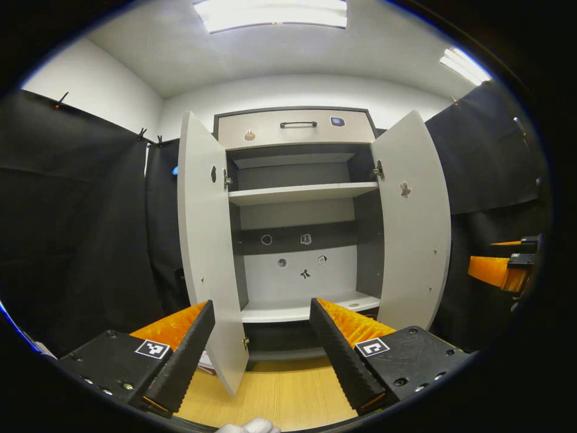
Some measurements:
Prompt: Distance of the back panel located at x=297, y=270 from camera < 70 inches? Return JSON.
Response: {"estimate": true}

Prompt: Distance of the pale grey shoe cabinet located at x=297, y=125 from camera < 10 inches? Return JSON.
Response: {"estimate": false}

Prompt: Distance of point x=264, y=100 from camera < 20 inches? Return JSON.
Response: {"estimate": false}

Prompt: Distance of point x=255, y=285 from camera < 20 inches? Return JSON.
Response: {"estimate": false}

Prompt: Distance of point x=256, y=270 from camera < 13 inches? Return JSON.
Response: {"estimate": false}

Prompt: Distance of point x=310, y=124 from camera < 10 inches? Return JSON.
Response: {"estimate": false}

